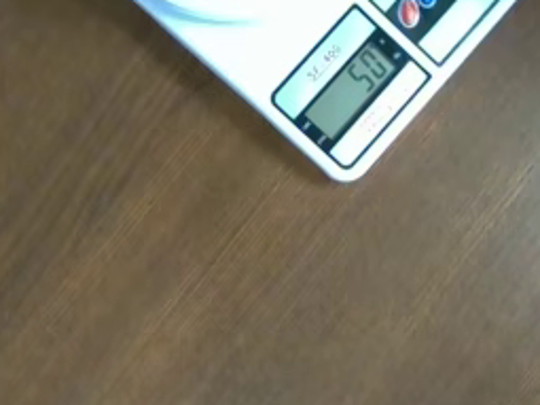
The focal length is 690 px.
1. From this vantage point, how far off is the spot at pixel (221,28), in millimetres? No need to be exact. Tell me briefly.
Estimated at 346 millimeters.
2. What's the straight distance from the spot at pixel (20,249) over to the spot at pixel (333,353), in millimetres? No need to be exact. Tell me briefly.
Roughly 174 millimeters.
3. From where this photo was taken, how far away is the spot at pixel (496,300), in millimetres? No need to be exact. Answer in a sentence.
Its depth is about 366 millimeters.
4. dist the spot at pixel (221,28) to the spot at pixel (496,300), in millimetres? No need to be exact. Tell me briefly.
About 202 millimeters, straight-line.
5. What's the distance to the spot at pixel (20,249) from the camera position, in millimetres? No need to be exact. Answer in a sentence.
Its depth is about 366 millimeters.
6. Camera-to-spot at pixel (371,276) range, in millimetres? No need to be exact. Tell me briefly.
Around 366 millimeters.
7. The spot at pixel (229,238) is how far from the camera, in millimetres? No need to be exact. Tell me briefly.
Looks like 367 millimeters.
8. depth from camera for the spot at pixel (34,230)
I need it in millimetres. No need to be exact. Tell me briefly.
367 millimeters, roughly.
